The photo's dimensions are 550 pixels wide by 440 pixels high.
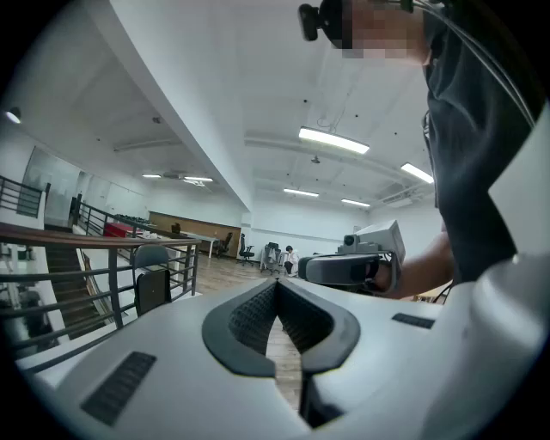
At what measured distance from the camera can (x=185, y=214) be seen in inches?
208.45

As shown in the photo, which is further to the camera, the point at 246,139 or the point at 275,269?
the point at 275,269

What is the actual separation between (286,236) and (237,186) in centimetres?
324.9

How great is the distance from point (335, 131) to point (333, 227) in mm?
4237

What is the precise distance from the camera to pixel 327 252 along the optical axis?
555.8 centimetres

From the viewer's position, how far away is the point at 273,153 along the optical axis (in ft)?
11.177

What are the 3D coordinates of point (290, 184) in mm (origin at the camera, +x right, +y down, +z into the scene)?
(488, -1206, 4634)

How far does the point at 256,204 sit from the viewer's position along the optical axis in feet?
18.370

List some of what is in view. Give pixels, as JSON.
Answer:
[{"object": "folding chair", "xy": [154, 279]}]

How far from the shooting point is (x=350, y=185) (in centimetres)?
442.3

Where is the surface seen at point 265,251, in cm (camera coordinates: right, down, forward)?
(-37.5, 110.9, 410.1)

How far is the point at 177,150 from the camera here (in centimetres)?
324.4

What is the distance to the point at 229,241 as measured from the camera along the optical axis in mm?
5419

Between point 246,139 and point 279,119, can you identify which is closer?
point 279,119

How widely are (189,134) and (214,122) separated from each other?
59.9cm

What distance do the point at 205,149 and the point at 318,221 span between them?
5.200m

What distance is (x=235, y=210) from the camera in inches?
218.06

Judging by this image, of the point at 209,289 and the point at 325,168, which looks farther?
the point at 325,168
